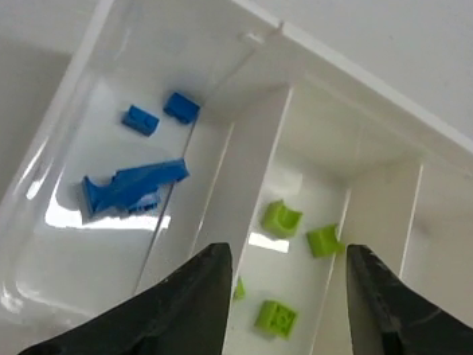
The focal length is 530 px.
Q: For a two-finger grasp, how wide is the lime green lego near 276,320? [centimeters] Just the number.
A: 2.0
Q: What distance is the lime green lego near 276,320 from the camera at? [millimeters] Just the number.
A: 282
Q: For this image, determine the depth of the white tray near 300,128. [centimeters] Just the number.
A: 28.6
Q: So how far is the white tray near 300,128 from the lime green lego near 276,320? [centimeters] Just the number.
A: 10.4
